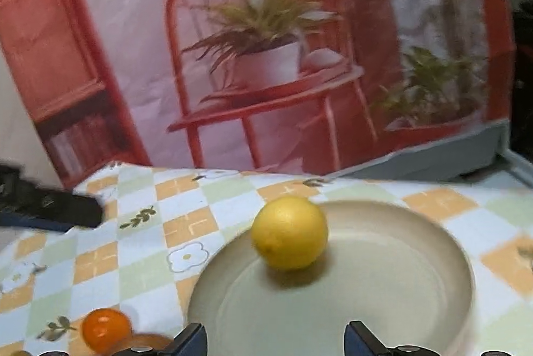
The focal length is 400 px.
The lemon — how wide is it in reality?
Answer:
0.059 metres
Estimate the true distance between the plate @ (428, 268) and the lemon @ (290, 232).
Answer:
0.104 metres
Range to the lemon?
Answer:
0.290 metres
